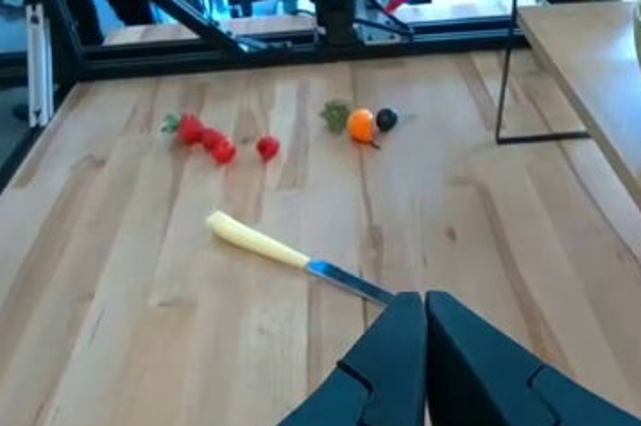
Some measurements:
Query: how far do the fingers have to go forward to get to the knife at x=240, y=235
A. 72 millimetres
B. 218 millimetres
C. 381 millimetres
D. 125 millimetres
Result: C
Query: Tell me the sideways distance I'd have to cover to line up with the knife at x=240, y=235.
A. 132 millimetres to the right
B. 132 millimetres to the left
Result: B
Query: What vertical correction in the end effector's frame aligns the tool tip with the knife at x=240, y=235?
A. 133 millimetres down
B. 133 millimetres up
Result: A
